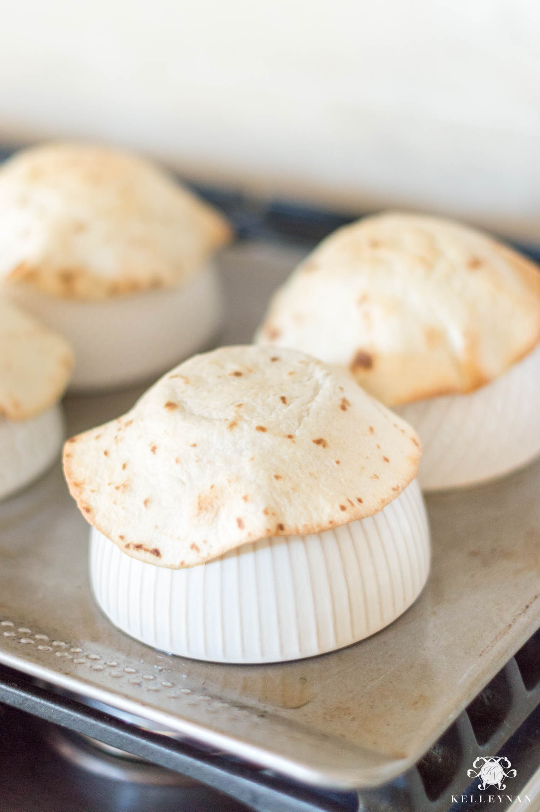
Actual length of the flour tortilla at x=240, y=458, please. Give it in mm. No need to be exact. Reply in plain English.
It comes to about 132 millimetres.
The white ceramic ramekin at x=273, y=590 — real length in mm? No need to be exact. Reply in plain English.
I'd guess 123 millimetres.
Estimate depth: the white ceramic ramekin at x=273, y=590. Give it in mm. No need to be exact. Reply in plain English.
The depth is 520 millimetres.
